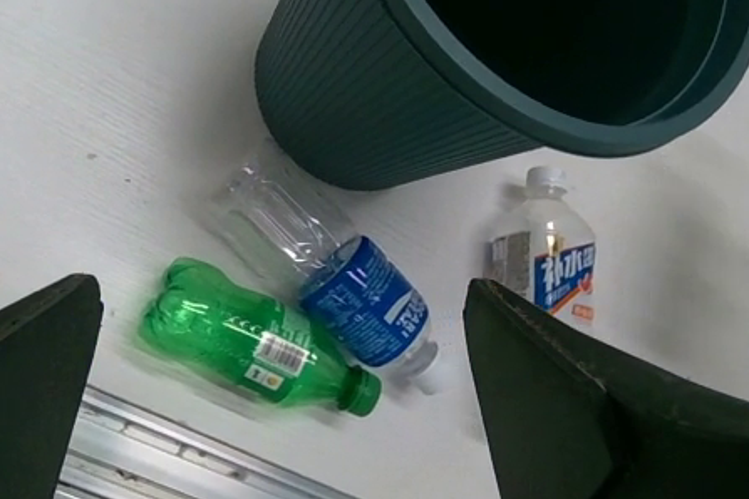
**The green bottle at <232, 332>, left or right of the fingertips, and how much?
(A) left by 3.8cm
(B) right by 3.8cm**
(A) left by 3.8cm

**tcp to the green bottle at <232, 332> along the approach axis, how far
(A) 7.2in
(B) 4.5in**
(B) 4.5in

